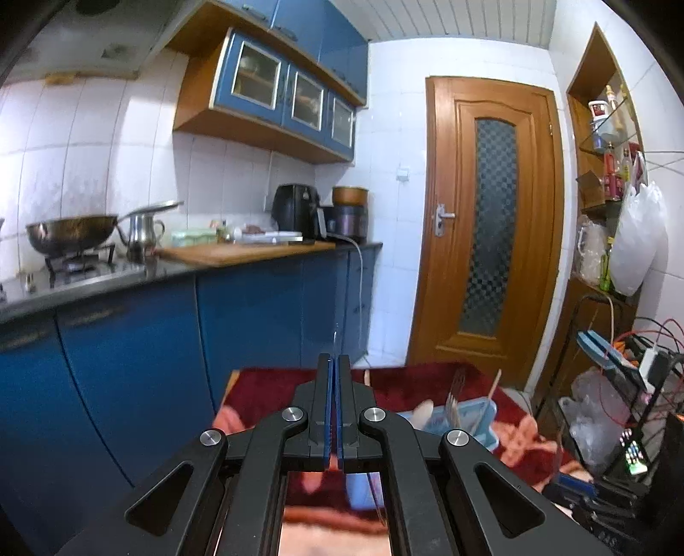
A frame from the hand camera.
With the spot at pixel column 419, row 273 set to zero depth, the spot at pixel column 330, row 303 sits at -0.27 m.
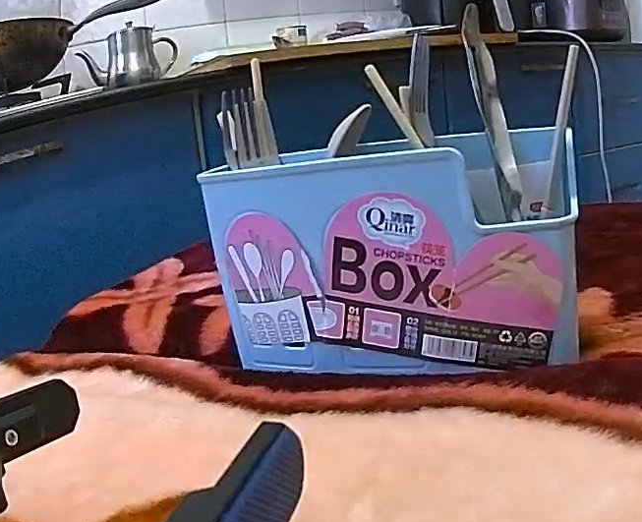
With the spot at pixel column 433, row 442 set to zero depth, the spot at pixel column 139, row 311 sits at 0.23 m.
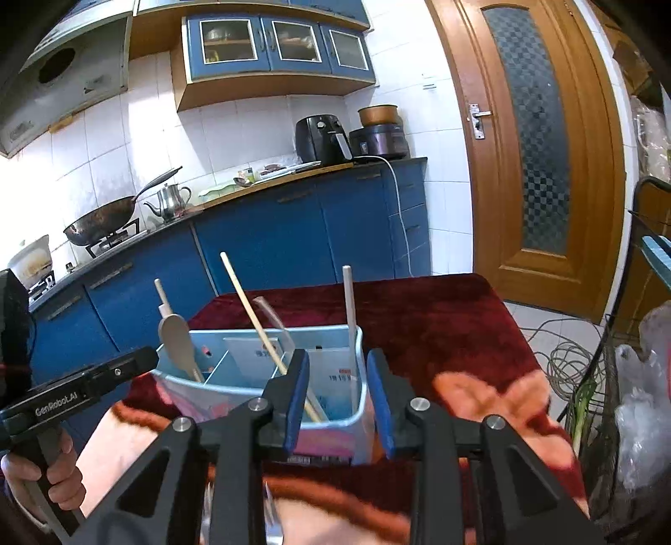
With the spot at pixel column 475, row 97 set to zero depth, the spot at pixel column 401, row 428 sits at -0.74 m.
